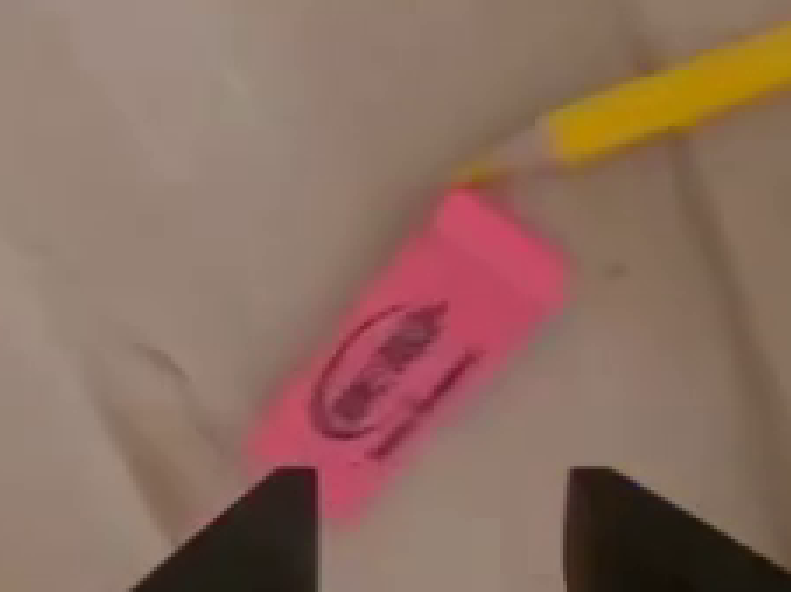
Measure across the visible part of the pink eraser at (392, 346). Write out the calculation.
Physical size ~ 1.9 cm
Edges: (350, 311), (457, 401)
Apparent size = sqrt((457 - 350)**2 + (401 - 311)**2) = 140 px
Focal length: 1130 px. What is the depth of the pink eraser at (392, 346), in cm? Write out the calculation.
Distance = focal length * physical size / apparent size = 1130 * 1.9 / 140 = 15.3 cm
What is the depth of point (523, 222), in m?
0.149
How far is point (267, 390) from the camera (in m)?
0.164
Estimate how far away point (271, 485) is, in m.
0.100
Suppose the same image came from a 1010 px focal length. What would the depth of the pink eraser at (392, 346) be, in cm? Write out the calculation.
Distance = focal length * physical size / apparent size = 1010 * 1.9 / 140 = 13.7 cm
